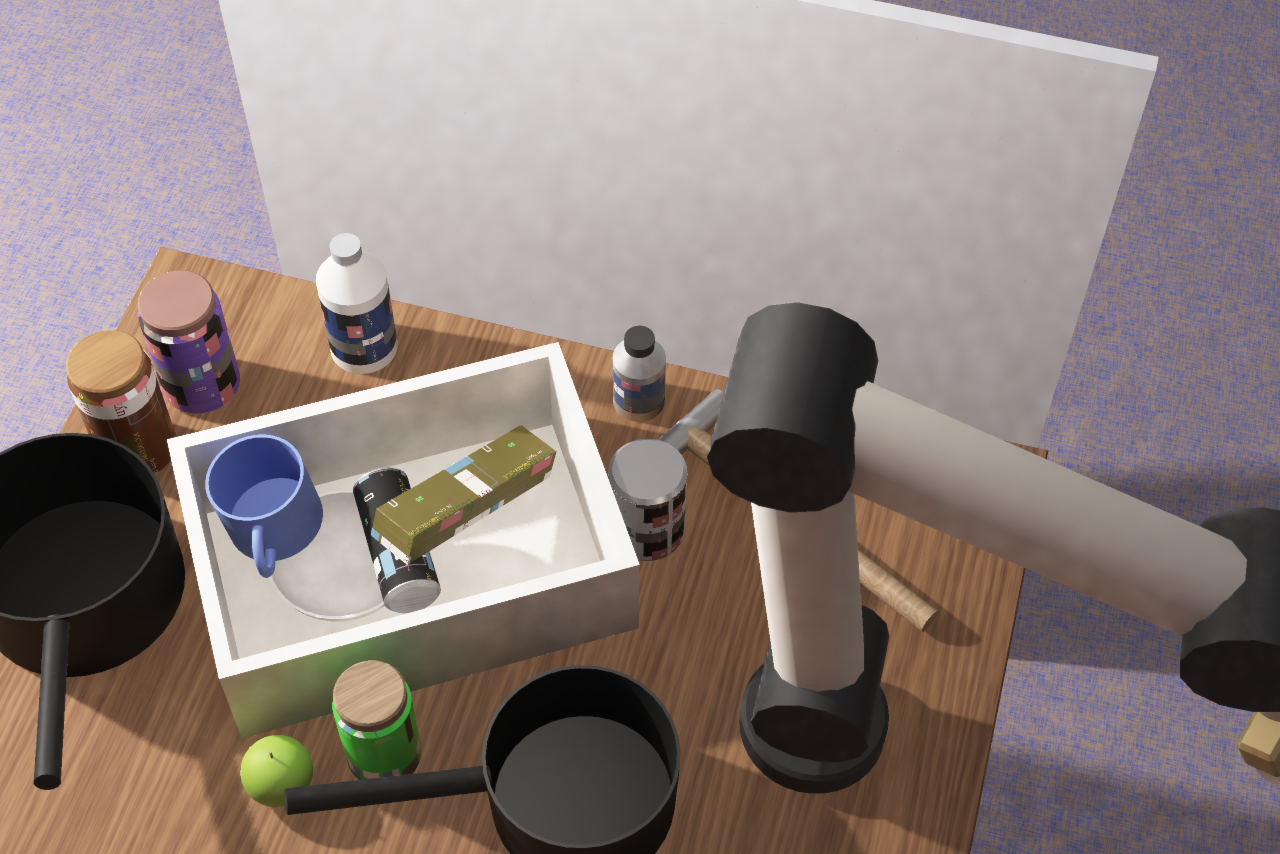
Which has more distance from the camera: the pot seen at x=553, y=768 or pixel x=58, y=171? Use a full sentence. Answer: Given pixel x=58, y=171 and the pot seen at x=553, y=768, the farther one from the lens is pixel x=58, y=171.
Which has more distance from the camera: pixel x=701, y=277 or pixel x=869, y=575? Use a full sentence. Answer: Given pixel x=869, y=575 and pixel x=701, y=277, the farther one from the lens is pixel x=701, y=277.
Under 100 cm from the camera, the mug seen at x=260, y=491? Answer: no
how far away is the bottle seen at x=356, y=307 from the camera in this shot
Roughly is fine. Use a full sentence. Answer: The camera is separated from the bottle seen at x=356, y=307 by 191 cm.
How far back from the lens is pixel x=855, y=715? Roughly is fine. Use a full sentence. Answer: From where the picture was taken, pixel x=855, y=715 is about 164 cm away.
